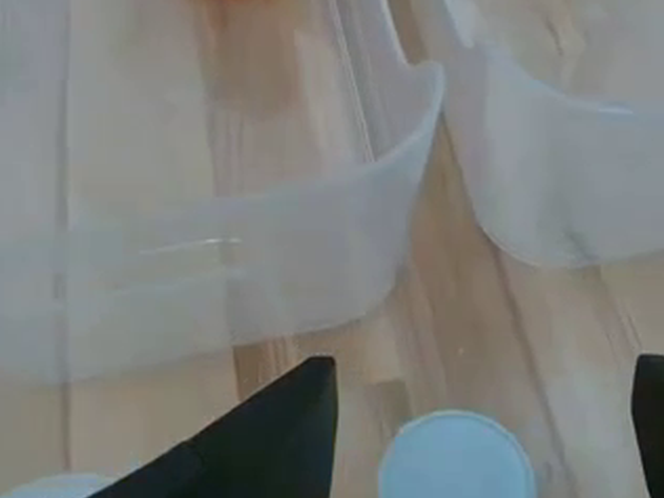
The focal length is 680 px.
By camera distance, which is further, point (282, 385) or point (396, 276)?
point (396, 276)

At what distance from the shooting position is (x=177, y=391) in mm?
184

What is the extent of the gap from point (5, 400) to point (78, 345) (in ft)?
0.074

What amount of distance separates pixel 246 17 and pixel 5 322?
0.418 feet

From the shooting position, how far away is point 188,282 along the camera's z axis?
198mm

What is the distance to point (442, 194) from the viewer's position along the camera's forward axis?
204mm

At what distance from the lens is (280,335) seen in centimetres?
18.8

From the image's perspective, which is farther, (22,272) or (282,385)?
(22,272)

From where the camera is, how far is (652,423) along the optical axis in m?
0.087

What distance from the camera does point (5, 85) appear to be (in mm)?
239

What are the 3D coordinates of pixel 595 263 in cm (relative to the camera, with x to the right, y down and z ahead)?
(7.6, 0.4, 18.9)

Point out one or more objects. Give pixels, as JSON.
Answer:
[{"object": "white-capped bottle", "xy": [457, 492]}]

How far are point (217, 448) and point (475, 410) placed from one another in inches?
4.42

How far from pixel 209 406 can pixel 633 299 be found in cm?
11.9

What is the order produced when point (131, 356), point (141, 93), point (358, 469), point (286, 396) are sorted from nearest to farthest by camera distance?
1. point (286, 396)
2. point (358, 469)
3. point (131, 356)
4. point (141, 93)

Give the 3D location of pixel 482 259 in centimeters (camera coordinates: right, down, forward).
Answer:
(4.4, 0.3, 19.3)

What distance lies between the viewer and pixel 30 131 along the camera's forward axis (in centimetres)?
22.9

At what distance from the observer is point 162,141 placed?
223 millimetres
